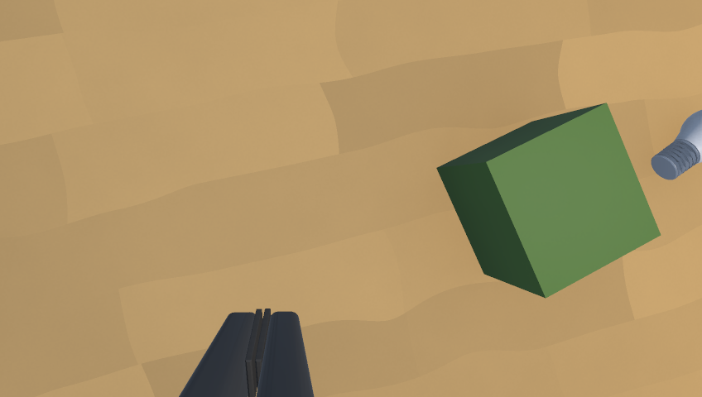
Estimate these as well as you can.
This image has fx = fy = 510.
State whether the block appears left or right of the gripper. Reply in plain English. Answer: Right for the block.
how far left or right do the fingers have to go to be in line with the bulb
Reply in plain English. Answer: Close to 15 centimetres to the right.
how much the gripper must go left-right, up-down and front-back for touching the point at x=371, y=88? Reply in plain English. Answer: Roughly 3 centimetres to the right, 4 centimetres up and 9 centimetres forward.
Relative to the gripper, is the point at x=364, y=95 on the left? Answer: no
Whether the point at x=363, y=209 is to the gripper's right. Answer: yes
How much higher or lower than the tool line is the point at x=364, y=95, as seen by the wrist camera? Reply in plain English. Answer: Just 4 centimetres up.
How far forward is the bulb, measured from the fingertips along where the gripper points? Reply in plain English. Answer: Roughly 8 centimetres.
